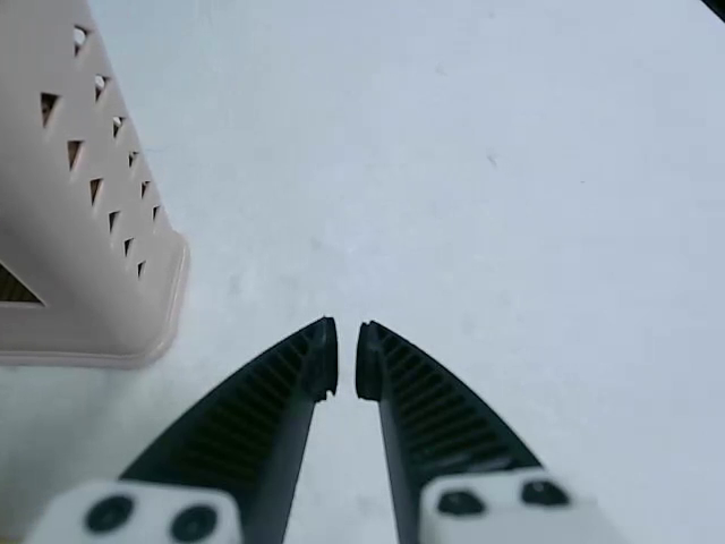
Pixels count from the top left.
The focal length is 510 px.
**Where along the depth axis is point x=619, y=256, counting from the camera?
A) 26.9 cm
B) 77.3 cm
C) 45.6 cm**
A) 26.9 cm

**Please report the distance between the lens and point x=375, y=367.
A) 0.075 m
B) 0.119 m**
B) 0.119 m

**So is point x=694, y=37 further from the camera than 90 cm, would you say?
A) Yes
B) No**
B) No

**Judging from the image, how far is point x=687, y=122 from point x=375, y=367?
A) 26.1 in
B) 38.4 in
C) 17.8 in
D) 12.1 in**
D) 12.1 in

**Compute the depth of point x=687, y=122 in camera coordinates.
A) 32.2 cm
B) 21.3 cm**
A) 32.2 cm

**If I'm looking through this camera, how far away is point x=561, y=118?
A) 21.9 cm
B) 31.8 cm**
B) 31.8 cm

